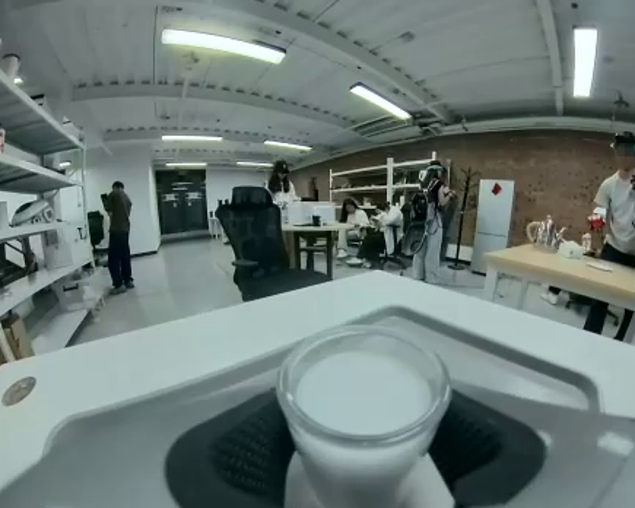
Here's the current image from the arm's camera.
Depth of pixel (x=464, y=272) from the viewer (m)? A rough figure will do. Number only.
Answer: 2.8
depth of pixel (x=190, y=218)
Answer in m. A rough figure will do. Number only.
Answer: 6.1
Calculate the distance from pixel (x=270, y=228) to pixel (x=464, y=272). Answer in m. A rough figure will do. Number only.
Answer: 2.8
